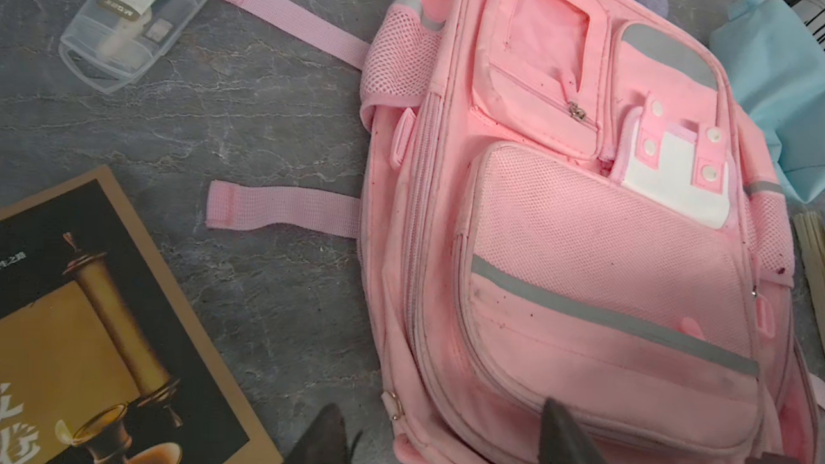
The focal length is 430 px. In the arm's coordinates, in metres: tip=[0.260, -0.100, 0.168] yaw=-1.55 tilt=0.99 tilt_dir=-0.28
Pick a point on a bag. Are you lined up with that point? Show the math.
Bag: pixel (575, 240)
Where the gripper would land, going straight down: (315, 414)
Offset right in the picture ≈ 0.141 m
Offset up in the picture ≈ 0.090 m
Picture right, in the arm's axes = (cos(yaw), sin(yaw)) = (cos(-1.55), sin(-1.55)) = (0.021, -1.000)
Picture up, in the arm's axes = (-sin(yaw), cos(yaw)) = (1.000, 0.021)
Move = offset right * picture right + offset up * picture up = 0.141 * (0.021, -1.000) + 0.090 * (1.000, 0.021) = (0.093, -0.139) m
Target = tip + move = (0.260, -0.100) + (0.093, -0.139) = (0.353, -0.239) m
Length of the move = sqrt(0.093^2 + (-0.139)^2) = 0.167 m
Lined up (within 0.02 m)? 0.167 >= 0.02, so no
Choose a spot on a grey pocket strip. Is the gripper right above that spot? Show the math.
Grey pocket strip: pixel (670, 338)
Where the gripper would land, going straight down: (315, 414)
Offset right in the picture ≈ 0.201 m
Offset up in the picture ≈ 0.036 m
Picture right, in the arm's axes = (cos(yaw), sin(yaw)) = (cos(-1.55), sin(-1.55)) = (0.021, -1.000)
Picture up, in the arm's axes = (-sin(yaw), cos(yaw)) = (1.000, 0.021)
Move = offset right * picture right + offset up * picture up = 0.201 * (0.021, -1.000) + 0.036 * (1.000, 0.021) = (0.040, -0.200) m
Target = tip + move = (0.260, -0.100) + (0.040, -0.200) = (0.300, -0.300) m
Length of the move = sqrt(0.040^2 + (-0.200)^2) = 0.204 m
Lined up (within 0.02 m)? 0.204 >= 0.02, so no
